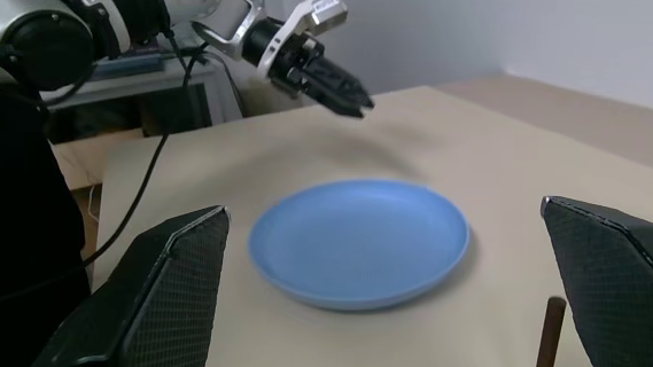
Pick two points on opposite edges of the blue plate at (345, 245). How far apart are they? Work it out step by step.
Physical size: about 18.3 cm
Edge pixels: (249, 245), (467, 245)
Apparent size = 467 - 249 = 218 px
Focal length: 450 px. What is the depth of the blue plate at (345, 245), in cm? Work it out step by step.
Distance from the camera = focal length * physical size / apparent size = 450 * 18.3 / 218 = 37.8 cm
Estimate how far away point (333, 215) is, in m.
0.449
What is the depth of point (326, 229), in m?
0.432
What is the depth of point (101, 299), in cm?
6.3
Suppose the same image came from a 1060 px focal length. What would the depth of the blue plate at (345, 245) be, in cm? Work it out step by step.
Distance from the camera = focal length * physical size / apparent size = 1060 * 18.3 / 218 = 89.0 cm
